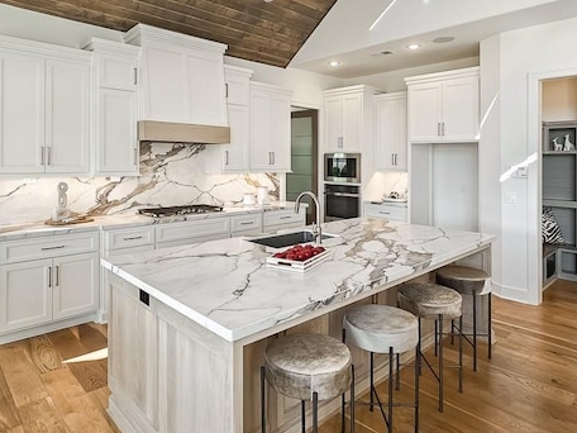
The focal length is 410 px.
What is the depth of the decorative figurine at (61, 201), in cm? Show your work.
Edges: (66, 182), (58, 221)
Real size ≈ 37.5 cm
Size in pixels = √((66 - 58)² + (221 - 182)²) = 40 px
Distance from the camera = focal length · real size / size in pixels = 410 · 37.5 / 40 = 384.4 cm
